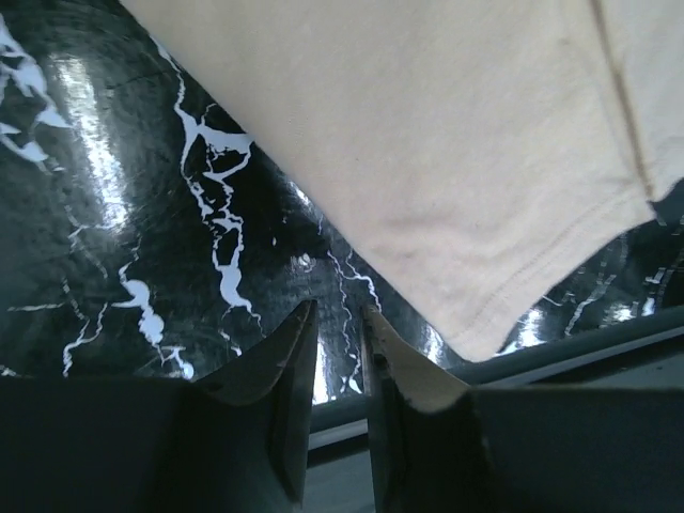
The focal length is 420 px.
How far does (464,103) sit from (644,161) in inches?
4.04

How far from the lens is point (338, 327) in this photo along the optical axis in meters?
0.186

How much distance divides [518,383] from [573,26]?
0.196m

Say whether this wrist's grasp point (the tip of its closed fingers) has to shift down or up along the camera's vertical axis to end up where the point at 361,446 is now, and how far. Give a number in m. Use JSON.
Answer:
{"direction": "down", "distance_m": 0.083}

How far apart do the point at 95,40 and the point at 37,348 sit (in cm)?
10.7

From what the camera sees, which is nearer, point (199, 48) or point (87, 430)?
point (87, 430)

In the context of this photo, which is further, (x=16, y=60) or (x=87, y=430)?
(x=16, y=60)

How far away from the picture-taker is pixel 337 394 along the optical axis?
0.672 ft

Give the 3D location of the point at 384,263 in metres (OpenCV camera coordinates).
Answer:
(0.017, 0.001, 0.171)

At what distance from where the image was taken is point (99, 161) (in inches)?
5.05

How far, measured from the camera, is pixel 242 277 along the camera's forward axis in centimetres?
16.1

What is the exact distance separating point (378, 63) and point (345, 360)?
0.418ft

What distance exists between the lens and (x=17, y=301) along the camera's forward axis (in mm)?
139

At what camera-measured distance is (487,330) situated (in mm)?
205

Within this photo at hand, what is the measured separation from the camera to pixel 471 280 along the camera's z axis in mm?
191

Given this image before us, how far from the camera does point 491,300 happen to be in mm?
199

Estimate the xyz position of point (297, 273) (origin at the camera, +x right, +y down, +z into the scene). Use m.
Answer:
(-0.018, 0.005, 0.168)

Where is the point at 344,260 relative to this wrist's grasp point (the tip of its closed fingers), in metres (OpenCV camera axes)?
(0.002, -0.019, 0.022)

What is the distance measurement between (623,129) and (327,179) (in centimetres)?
13.5

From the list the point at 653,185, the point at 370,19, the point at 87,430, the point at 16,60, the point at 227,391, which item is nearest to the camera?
the point at 87,430

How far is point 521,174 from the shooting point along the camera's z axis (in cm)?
17.5

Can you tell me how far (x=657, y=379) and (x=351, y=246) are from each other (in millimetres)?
270

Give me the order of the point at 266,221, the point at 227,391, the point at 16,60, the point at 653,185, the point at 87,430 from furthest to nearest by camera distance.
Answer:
the point at 653,185, the point at 266,221, the point at 16,60, the point at 227,391, the point at 87,430

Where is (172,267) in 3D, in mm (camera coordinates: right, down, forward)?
(-62, 3, 150)

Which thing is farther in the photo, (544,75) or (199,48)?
(544,75)

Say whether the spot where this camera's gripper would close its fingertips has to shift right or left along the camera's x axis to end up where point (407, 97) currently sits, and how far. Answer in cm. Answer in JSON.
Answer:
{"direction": "right", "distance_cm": 2.5}

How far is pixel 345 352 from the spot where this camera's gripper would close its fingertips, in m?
0.051
